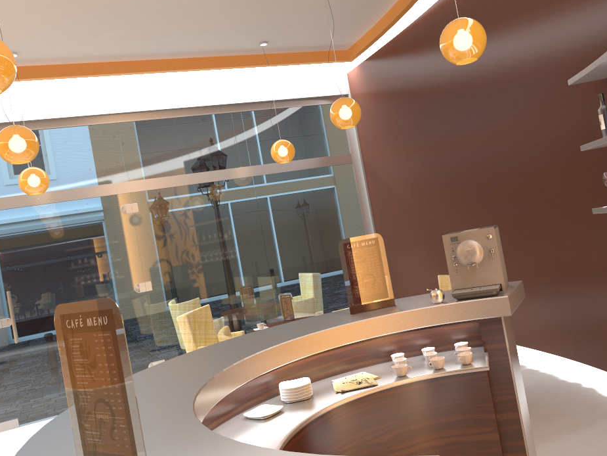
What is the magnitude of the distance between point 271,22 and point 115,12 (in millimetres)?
1747

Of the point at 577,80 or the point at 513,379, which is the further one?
the point at 577,80

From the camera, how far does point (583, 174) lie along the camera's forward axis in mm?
4390

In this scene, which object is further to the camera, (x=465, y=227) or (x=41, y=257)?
(x=41, y=257)

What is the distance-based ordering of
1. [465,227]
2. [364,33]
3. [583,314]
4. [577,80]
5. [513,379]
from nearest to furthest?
1. [513,379]
2. [577,80]
3. [583,314]
4. [465,227]
5. [364,33]

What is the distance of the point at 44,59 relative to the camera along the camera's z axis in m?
6.45

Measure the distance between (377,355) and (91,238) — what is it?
5039 millimetres

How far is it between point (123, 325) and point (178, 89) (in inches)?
269

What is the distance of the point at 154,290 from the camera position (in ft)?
24.2

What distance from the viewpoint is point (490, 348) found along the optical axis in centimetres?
296

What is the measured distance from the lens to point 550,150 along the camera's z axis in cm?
480

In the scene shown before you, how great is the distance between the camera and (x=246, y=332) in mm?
7754

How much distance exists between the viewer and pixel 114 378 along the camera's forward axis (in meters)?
1.21

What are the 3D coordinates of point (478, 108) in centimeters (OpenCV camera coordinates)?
(176, -121, 583)

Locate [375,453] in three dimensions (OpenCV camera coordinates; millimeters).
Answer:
(329, 1032, 2676)

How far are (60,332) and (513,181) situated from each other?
490 cm

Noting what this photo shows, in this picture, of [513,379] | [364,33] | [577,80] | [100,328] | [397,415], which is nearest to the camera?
[100,328]

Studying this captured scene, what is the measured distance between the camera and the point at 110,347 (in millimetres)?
1209

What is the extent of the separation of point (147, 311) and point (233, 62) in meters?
3.33

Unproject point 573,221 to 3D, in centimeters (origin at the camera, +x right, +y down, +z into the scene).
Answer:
(217, -5, 464)

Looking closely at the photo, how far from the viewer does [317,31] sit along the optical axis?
708 cm

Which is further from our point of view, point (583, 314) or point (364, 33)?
point (364, 33)

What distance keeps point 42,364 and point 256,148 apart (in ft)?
12.4
